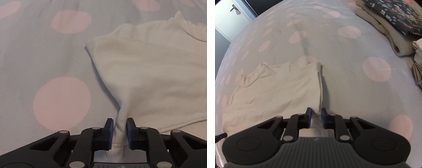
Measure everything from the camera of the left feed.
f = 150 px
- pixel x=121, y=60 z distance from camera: 19.9 cm
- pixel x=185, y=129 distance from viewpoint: 17.4 cm
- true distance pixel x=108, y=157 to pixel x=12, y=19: 30.6 cm
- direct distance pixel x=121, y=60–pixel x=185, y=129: 13.1 cm
